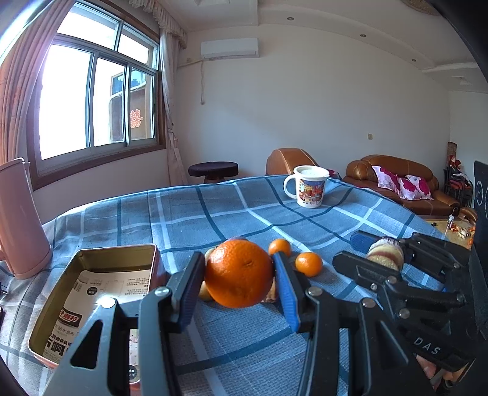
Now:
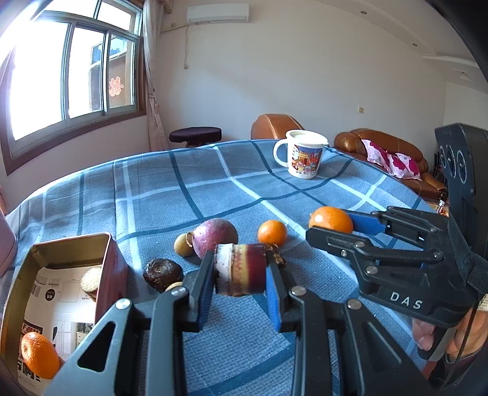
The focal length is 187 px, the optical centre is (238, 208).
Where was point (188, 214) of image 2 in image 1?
[213, 236]
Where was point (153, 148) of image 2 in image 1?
[172, 180]
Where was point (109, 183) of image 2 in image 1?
[144, 210]
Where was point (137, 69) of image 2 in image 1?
[156, 103]
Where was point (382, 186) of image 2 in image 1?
[378, 208]
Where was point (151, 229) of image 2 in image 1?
[183, 246]
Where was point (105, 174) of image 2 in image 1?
[140, 202]
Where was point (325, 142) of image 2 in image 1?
[327, 174]
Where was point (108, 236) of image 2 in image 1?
[154, 247]
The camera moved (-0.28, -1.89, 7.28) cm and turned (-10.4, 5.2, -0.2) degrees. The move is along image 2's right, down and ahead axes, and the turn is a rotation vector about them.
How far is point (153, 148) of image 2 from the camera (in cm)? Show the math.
Match in image 1: (172, 180)
Lens distortion: too large to triangulate
Depth by eye ~ 212.4 cm
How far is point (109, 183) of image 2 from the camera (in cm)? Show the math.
Match in image 1: (144, 210)
Lens distortion: too large to triangulate
Depth by eye ~ 29.8 cm
